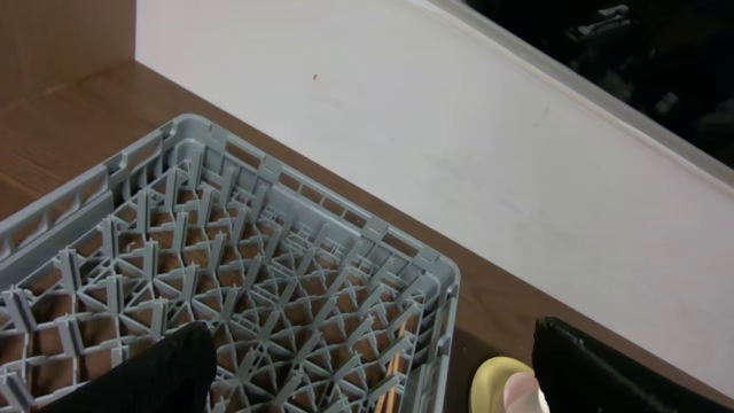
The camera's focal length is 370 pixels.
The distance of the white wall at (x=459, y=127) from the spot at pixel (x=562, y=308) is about 454 millimeters.
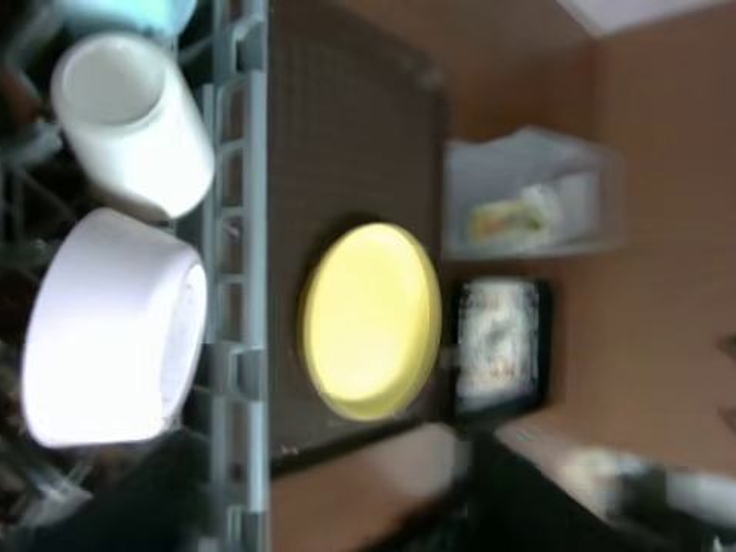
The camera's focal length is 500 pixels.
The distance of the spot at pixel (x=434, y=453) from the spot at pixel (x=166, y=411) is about 419 millimeters.
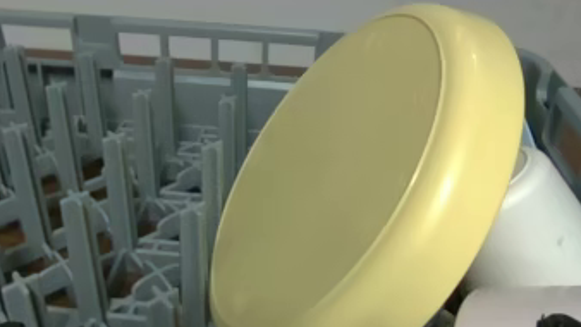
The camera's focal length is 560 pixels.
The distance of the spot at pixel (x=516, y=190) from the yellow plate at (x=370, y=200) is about 80 millimeters.
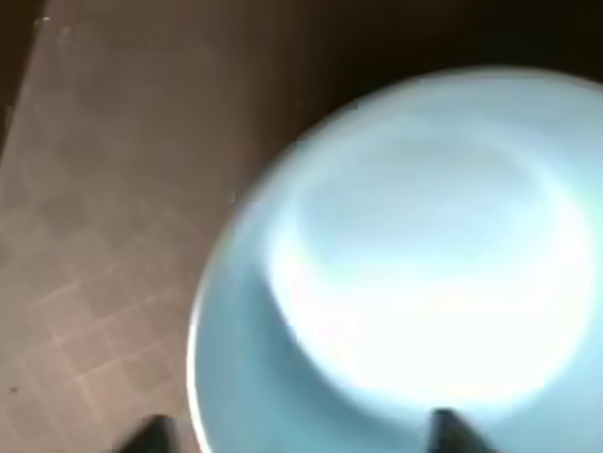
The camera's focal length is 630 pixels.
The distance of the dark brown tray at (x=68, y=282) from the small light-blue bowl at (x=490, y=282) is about 115 millimeters.
